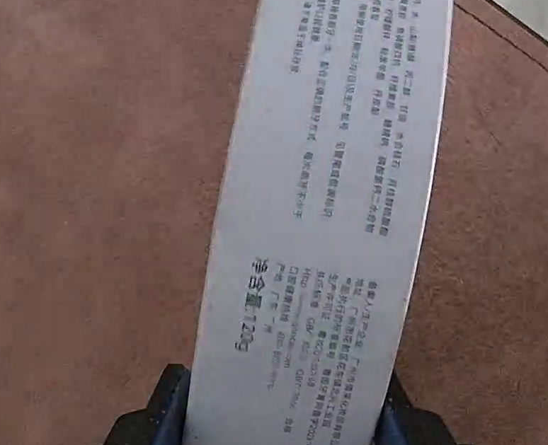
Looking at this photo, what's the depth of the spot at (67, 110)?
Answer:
Approximately 6.1 inches.
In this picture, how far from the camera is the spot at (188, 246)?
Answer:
Around 6.1 inches.
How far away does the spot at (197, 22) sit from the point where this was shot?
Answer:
It's about 6.1 inches away.
